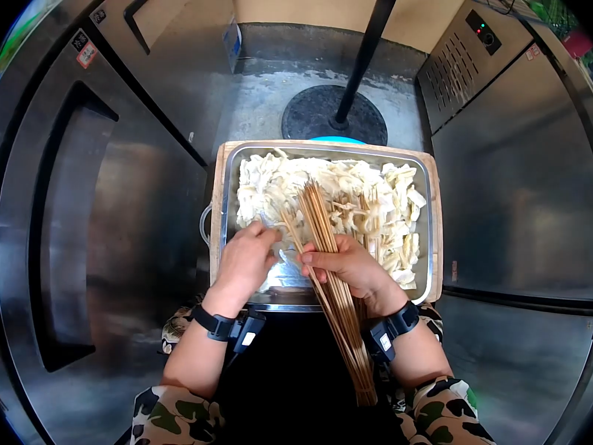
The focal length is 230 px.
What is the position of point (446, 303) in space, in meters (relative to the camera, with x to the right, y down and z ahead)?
(0.523, 0.277, 0.632)

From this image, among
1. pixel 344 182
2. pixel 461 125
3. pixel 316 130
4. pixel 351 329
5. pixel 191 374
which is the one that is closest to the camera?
pixel 191 374

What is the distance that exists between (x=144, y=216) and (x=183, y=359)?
0.885 feet

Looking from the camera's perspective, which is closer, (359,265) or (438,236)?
(359,265)

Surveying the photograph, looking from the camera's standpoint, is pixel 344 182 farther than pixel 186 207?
No

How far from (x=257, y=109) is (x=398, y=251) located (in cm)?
76.0

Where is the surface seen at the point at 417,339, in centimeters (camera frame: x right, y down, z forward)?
(16.8, 16.1, 25.3)

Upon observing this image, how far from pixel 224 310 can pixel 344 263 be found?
0.543ft

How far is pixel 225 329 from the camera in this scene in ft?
0.872

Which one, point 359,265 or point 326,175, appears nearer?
point 359,265

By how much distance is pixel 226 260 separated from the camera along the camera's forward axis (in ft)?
1.009

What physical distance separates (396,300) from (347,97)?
2.017 feet

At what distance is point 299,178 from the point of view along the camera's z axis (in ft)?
1.350

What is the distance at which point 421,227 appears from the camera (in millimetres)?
407

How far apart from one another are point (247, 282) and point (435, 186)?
1.456ft

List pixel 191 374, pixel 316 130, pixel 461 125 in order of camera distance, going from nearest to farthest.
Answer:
pixel 191 374, pixel 461 125, pixel 316 130

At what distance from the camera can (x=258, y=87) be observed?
0.848 metres

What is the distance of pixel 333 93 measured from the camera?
2.708 ft

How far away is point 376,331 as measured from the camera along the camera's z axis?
248 millimetres

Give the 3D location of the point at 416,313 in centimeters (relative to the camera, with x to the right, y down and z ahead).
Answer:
(16.7, 12.5, 26.7)

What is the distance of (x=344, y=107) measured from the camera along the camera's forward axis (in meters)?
0.687

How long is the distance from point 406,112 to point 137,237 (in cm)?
112.7

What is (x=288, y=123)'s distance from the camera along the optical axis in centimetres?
80.5
